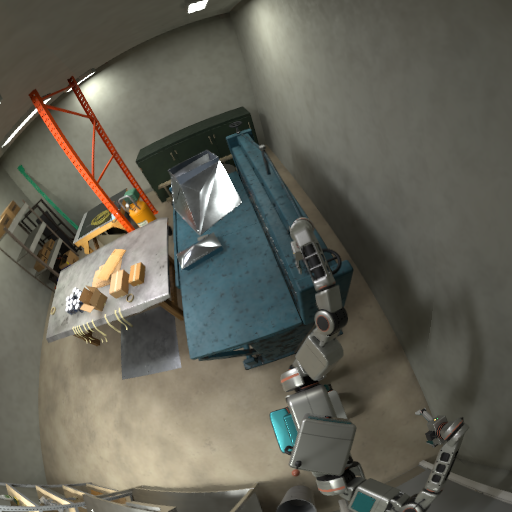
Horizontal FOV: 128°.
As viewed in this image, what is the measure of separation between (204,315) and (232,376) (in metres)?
0.919

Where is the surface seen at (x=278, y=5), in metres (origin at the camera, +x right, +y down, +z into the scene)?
(0.217, -2.416, 1.235)

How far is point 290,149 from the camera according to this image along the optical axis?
3.295 m

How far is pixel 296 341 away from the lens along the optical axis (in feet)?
6.185

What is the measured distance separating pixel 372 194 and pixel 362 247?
725mm

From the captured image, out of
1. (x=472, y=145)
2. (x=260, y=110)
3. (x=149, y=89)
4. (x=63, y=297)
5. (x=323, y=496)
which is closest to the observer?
(x=472, y=145)

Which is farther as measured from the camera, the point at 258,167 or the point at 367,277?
the point at 367,277

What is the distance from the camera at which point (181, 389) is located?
7.155ft

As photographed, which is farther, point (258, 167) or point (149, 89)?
point (149, 89)

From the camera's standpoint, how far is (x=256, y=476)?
4.848 ft

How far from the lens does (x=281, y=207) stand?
153.7 cm

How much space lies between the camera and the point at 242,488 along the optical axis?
55.45 inches

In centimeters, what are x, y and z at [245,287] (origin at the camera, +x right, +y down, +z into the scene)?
(-8.4, 25.1, 181.2)

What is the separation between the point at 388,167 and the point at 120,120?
15.157ft

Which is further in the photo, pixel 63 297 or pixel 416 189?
pixel 63 297

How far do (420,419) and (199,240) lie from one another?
2839 millimetres

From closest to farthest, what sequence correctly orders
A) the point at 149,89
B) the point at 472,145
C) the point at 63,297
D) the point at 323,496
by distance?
the point at 472,145, the point at 323,496, the point at 63,297, the point at 149,89

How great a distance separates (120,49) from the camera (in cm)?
208.5

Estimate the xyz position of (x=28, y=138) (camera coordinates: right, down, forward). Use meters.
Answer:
(-4.839, -2.499, 2.638)

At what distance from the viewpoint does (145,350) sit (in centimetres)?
255.7

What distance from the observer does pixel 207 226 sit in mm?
2320

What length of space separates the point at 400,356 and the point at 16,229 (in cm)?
713.1

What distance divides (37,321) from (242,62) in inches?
262.65
